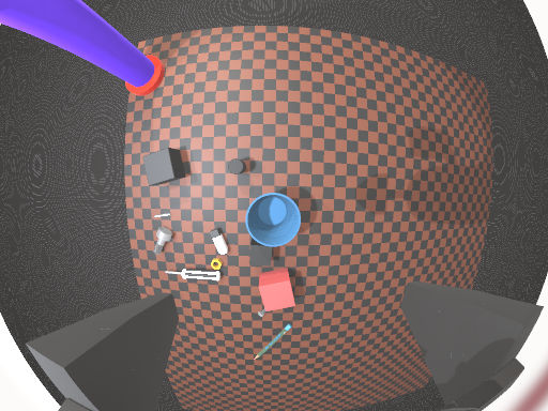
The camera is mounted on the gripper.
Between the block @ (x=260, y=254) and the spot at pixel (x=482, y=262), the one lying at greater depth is the spot at pixel (x=482, y=262).
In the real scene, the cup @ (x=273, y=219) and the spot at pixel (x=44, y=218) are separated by 77.2 inches, point to point.
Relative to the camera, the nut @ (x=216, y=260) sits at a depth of 16.3 inches.
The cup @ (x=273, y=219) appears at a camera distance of 16.1 inches.
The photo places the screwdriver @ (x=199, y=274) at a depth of 15.9 inches.
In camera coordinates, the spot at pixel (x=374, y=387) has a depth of 20.1 inches.
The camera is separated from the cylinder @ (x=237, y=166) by 13.8 inches.
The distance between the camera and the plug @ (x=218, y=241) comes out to 15.7 inches.
